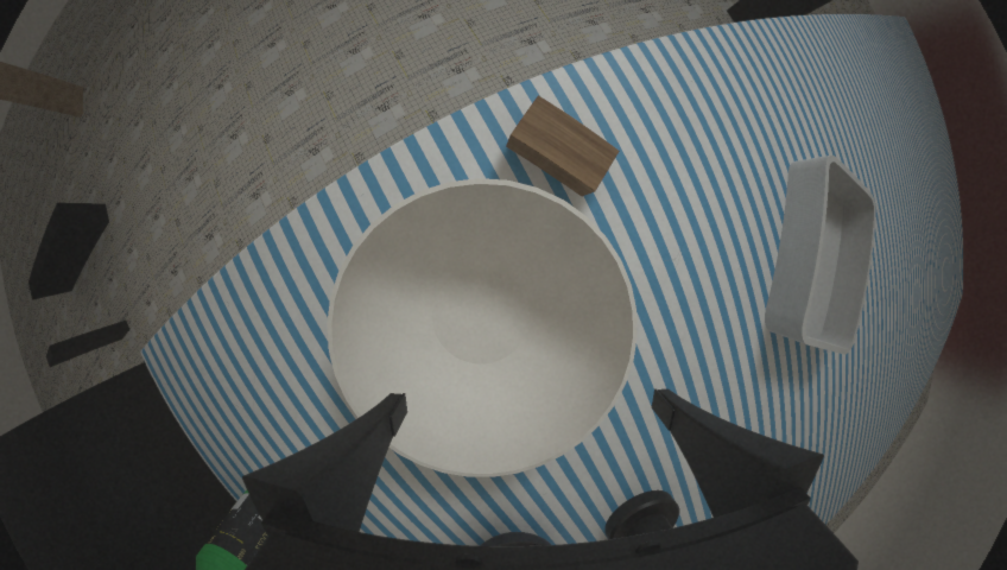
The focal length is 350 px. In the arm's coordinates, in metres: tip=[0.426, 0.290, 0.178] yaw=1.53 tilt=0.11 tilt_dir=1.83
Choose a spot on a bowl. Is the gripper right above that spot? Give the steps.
Bowl: at (483, 325)
Going straight down, the gripper lands at: (502, 322)
Offset right in the image ≈ -0.015 m
Offset up in the image ≈ -0.003 m
Image right, in the arm's axes = (cos(yaw), sin(yaw)) = (cos(1.53), sin(1.53)) = (0.041, 0.999)
Image up, in the arm's axes = (-sin(yaw), cos(yaw)) = (-0.999, 0.041)
Move = offset right * image right + offset up * image up = -0.015 * (0.041, 0.999) + (-0.003) * (-0.999, 0.041) = (0.002, -0.015) m
Target = tip + move = (0.426, 0.290) + (0.002, -0.015) = (0.428, 0.275) m
Length of the move = sqrt(0.002^2 + (-0.015)^2) = 0.015 m
Lined up (within 0.02 m)? 0.015 < 0.02, so yes
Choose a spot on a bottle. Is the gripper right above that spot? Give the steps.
Bottle: at (234, 539)
Going straight down, the gripper lands at: (502, 322)
Offset right in the image ≈ -0.263 m
Offset up in the image ≈ -0.197 m
Image right, in the arm's axes = (cos(yaw), sin(yaw)) = (cos(1.53), sin(1.53)) = (0.041, 0.999)
Image up, in the arm's axes = (-sin(yaw), cos(yaw)) = (-0.999, 0.041)
Move = offset right * image right + offset up * image up = -0.263 * (0.041, 0.999) + (-0.197) * (-0.999, 0.041) = (0.186, -0.271) m
Target = tip + move = (0.426, 0.290) + (0.186, -0.271) = (0.612, 0.019) m
Length of the move = sqrt(0.186^2 + (-0.271)^2) = 0.329 m
Lined up (within 0.02 m)? 0.329 >= 0.02, so no
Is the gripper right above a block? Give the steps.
Block: at (562, 147)
Going straight down, the gripper lands at: (502, 322)
Offset right in the image ≈ 0.040 m
Offset up in the image ≈ 0.129 m
Image right, in the arm's axes = (cos(yaw), sin(yaw)) = (cos(1.53), sin(1.53)) = (0.041, 0.999)
Image up, in the arm's axes = (-sin(yaw), cos(yaw)) = (-0.999, 0.041)
Move = offset right * image right + offset up * image up = 0.040 * (0.041, 0.999) + 0.129 * (-0.999, 0.041) = (-0.127, 0.045) m
Target = tip + move = (0.426, 0.290) + (-0.127, 0.045) = (0.299, 0.335) m
Length of the move = sqrt((-0.127)^2 + 0.045^2) = 0.135 m
Lined up (within 0.02 m)? 0.135 >= 0.02, so no
